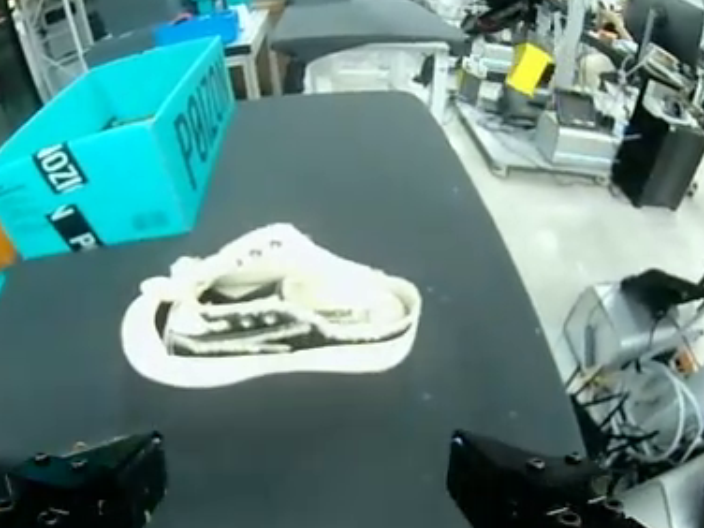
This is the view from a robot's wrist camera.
Find the true width of the sneaker. I need it in m.
Answer: 0.123
Between the sneaker near <276, 304> and the shoebox near <113, 163>, how far is it? I need it in m.
Answer: 0.248
